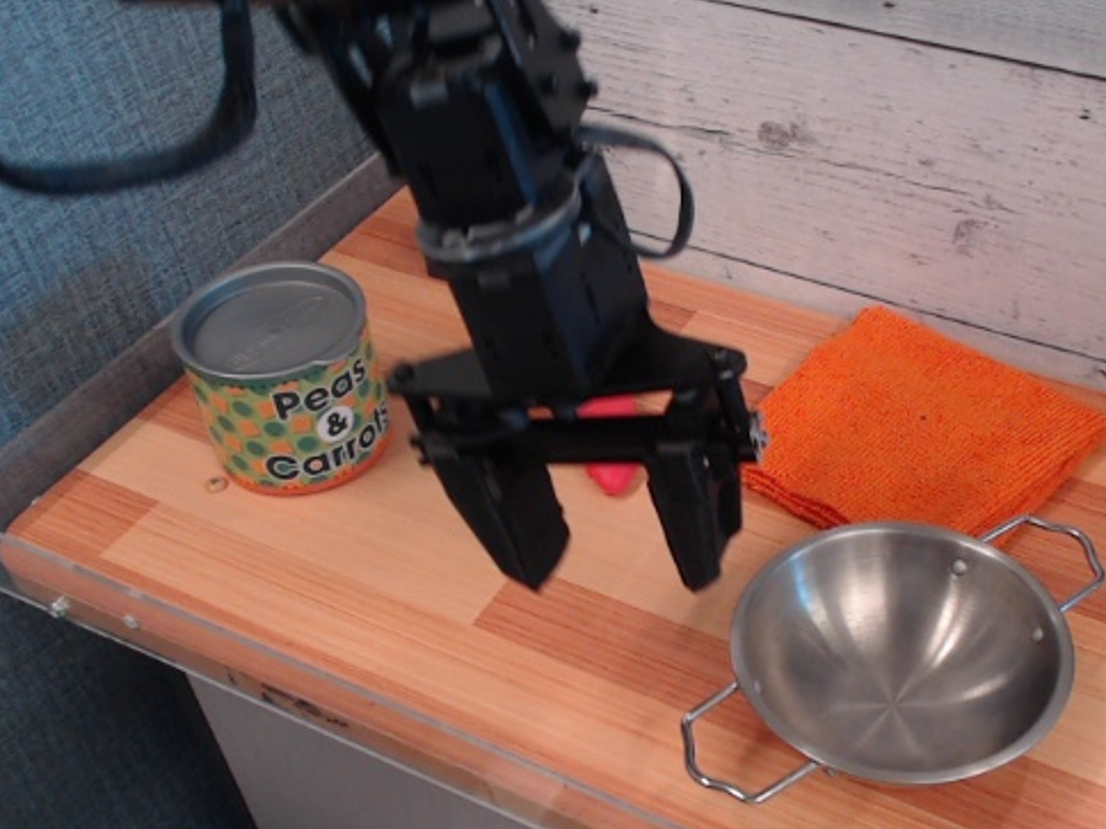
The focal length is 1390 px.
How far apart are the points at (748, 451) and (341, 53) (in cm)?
13.1
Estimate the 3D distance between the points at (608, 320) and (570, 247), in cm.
2.5
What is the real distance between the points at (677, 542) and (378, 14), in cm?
14.7
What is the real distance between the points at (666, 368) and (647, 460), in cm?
2.3
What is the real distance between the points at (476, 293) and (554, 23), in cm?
6.4
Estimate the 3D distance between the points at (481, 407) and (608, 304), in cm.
5.1
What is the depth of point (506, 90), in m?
0.305
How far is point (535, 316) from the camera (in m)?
0.332
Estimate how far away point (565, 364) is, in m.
0.339
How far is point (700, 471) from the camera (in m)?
0.346
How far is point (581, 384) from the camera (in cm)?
34.3
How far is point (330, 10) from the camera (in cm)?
29.0
